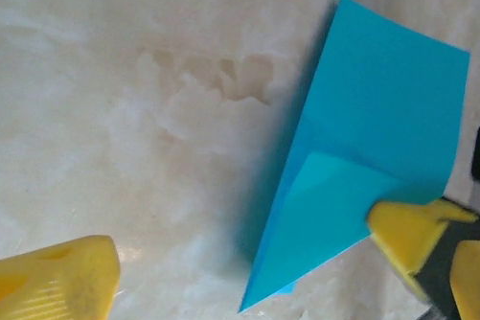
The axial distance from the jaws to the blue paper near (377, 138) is 0.130 m.
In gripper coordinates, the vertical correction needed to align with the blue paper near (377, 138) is 0.037 m down.
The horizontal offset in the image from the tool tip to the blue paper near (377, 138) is 0.055 m right.
